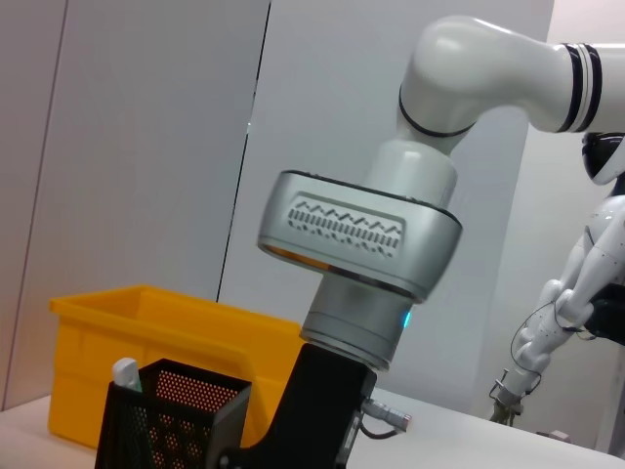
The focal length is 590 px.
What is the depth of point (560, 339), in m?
1.815
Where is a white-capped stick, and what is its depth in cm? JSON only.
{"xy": [127, 373], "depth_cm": 37.3}
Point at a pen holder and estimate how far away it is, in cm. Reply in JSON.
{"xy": [175, 419], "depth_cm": 36.1}
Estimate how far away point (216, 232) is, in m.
0.889
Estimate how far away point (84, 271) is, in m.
0.623
